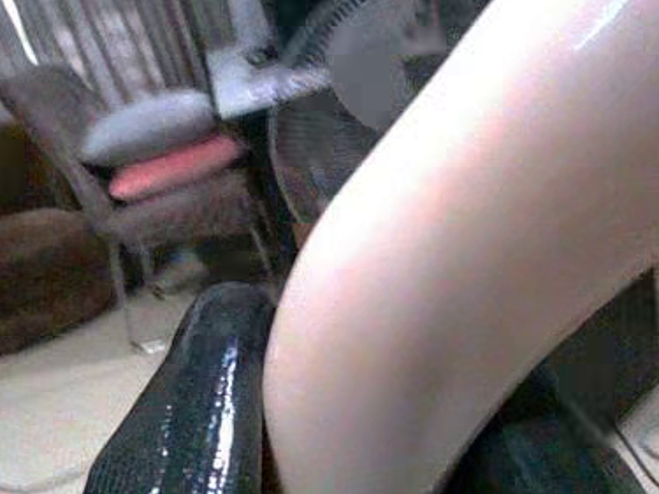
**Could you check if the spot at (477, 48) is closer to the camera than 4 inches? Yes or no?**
yes

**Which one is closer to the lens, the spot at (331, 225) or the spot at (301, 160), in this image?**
the spot at (331, 225)

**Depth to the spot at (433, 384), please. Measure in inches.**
2.4 inches

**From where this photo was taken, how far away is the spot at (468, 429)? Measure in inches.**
2.5 inches

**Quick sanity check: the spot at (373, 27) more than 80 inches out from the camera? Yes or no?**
no

